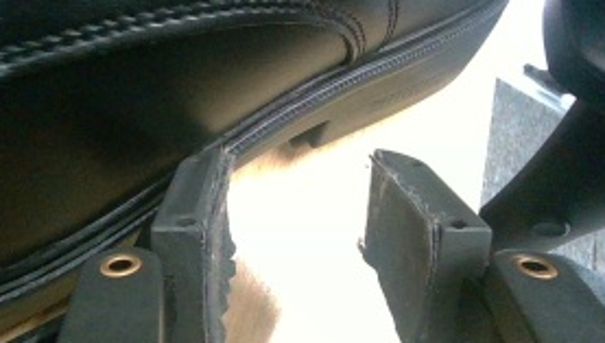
> What's nearer the camera in this picture, the spot at (x=22, y=27) or the spot at (x=202, y=136)?
The spot at (x=22, y=27) is the nearer one.
> What's nearer the camera in this picture, the spot at (x=433, y=202) or the spot at (x=590, y=31)?
The spot at (x=433, y=202) is the nearer one.
> What's nearer the camera in this picture, the spot at (x=453, y=149) or the spot at (x=219, y=267)?
The spot at (x=219, y=267) is the nearer one.
> What's the camera depth reading for the spot at (x=31, y=60) (centimeters)?
8.0 cm from the camera.
> Compute the norm of the vector from the spot at (x=219, y=267) to the spot at (x=31, y=60). [centimeters]
Around 5.1 cm, point to point.
> Estimate the real-world distance between the spot at (x=453, y=149) and the spot at (x=202, y=136). [centimeters]
Somewhere around 11.4 cm.
